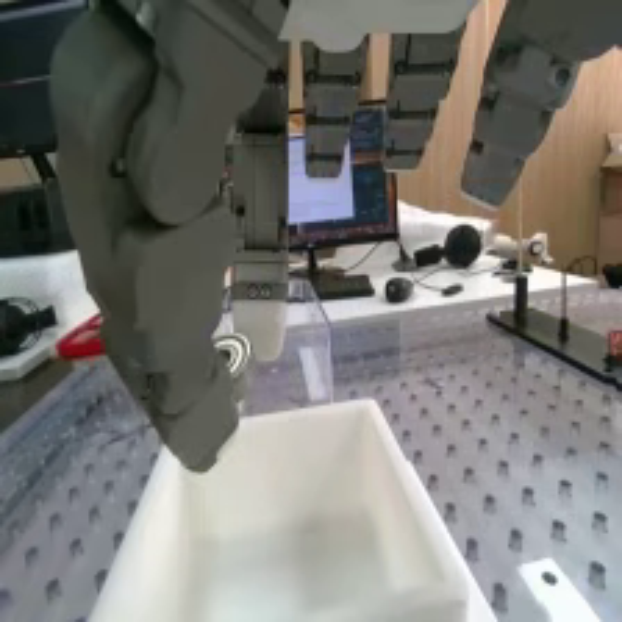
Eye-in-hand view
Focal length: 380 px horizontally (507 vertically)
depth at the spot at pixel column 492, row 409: 11.2 inches
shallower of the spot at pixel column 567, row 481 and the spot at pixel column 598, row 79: The spot at pixel column 567, row 481
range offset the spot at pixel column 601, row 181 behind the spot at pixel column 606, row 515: 106.6 inches
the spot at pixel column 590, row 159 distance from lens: 112.7 inches
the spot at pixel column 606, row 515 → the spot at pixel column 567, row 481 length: 0.9 inches
